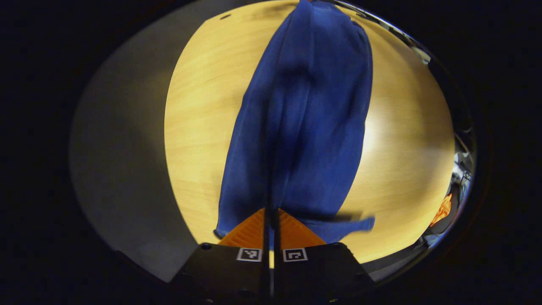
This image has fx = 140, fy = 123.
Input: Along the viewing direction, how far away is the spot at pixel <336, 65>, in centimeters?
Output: 12.1 cm
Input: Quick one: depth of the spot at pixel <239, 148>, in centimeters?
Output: 17.0 cm
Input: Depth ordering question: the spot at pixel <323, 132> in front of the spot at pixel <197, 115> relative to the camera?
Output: yes
